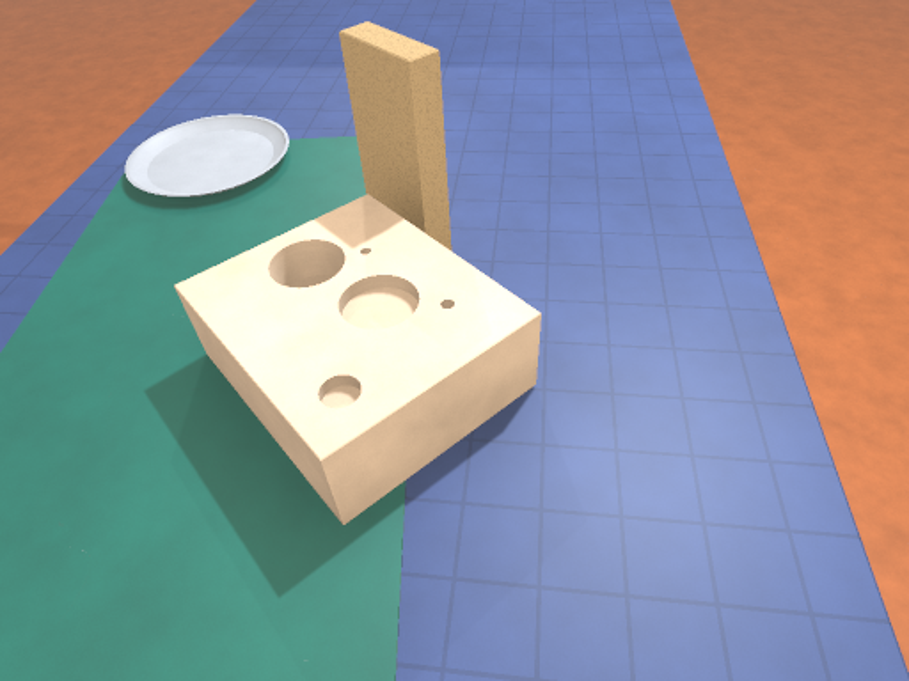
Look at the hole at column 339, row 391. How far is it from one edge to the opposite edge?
1.9 centimeters
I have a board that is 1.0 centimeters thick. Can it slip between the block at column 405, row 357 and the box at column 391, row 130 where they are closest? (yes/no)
Yes
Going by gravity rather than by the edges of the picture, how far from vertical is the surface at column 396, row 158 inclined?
0°
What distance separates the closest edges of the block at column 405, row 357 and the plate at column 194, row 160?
14.0 centimeters
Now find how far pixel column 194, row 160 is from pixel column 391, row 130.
24.7 centimeters
